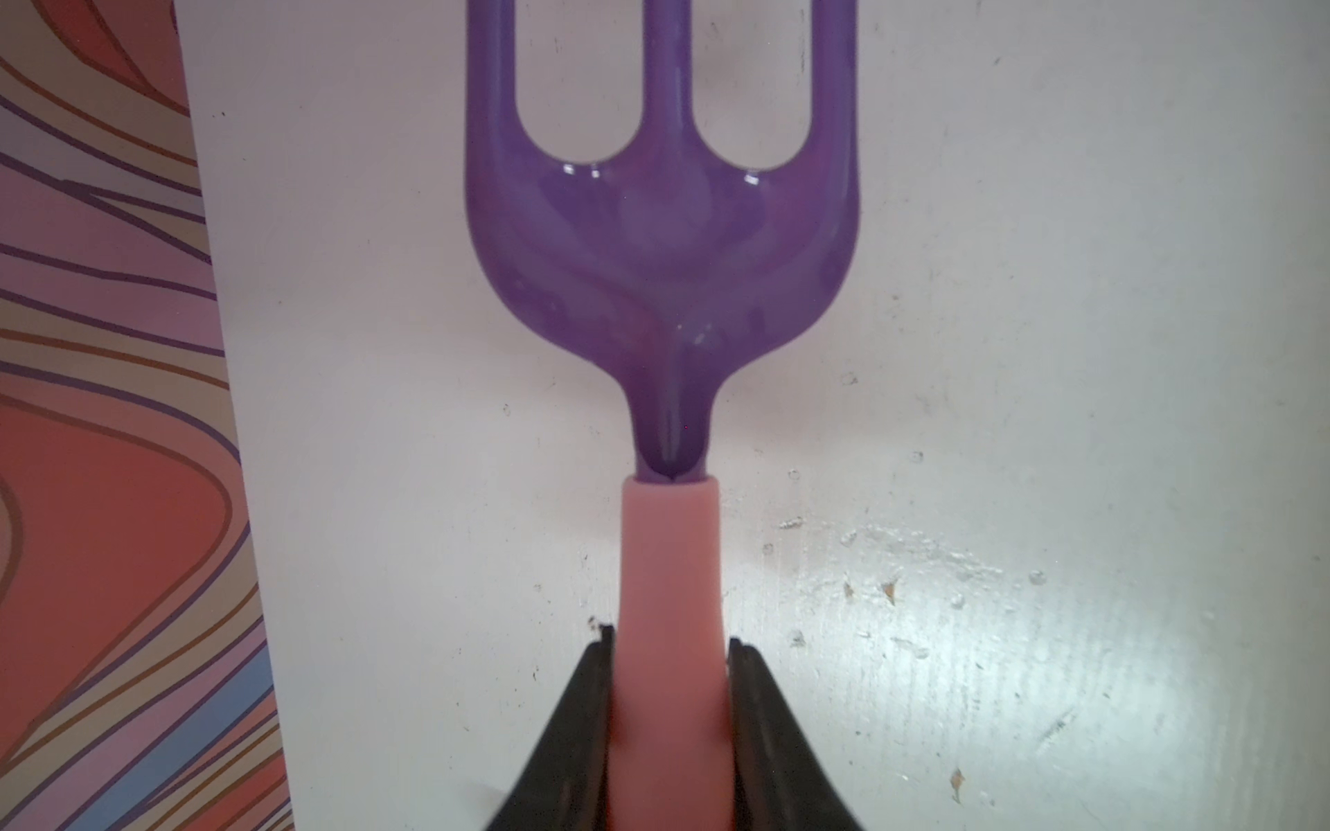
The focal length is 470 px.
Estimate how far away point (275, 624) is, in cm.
24.5
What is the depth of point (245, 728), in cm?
30.2
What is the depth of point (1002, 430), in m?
0.131
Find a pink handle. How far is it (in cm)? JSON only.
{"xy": [672, 746], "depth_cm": 7.3}
